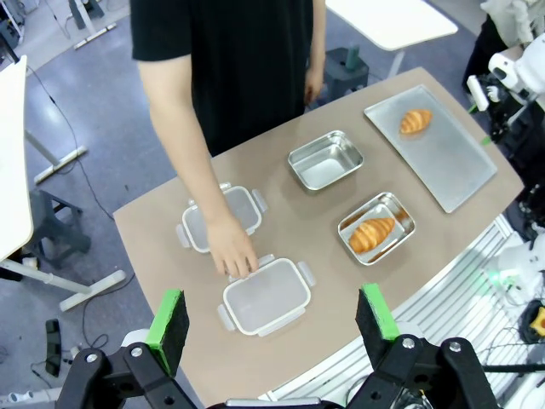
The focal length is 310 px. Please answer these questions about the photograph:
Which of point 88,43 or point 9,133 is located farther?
point 88,43

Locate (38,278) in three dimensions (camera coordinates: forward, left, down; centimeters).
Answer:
(110.0, 106.6, 31.5)

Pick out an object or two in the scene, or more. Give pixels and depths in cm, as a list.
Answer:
- tray [443, 157]: 85.8 cm
- containers [325, 158]: 85.2 cm

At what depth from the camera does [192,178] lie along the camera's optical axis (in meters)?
0.58

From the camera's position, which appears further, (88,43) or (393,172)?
(88,43)

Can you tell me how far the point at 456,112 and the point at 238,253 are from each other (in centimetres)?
90.5

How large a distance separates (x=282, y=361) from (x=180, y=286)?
0.30 metres

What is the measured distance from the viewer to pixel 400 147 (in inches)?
34.18

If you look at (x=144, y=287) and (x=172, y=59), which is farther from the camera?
(x=144, y=287)

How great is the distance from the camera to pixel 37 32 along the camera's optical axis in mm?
2598

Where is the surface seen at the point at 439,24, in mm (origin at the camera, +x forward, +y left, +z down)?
(1170, -826, -911)

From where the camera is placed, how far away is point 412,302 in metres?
0.83

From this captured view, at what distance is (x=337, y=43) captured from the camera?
229.8 centimetres

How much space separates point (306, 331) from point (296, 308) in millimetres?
59

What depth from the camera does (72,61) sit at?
7.545 ft

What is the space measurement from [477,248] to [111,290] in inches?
70.66

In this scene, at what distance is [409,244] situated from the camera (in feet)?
2.47

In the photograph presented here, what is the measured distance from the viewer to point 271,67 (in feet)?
2.33
